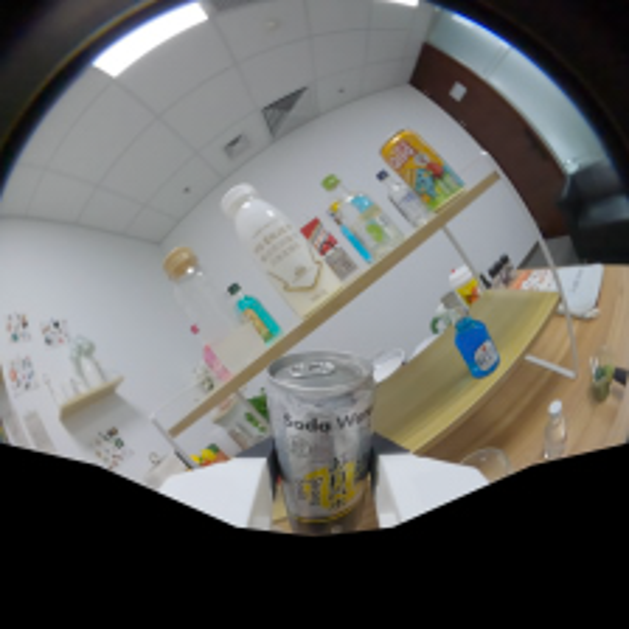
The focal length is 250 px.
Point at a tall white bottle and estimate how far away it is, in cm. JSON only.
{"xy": [279, 251], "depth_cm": 20.8}
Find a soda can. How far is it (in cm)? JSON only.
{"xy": [324, 484], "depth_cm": 9.3}
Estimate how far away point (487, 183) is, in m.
0.175
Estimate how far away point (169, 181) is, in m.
1.479
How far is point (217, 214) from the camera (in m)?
2.025
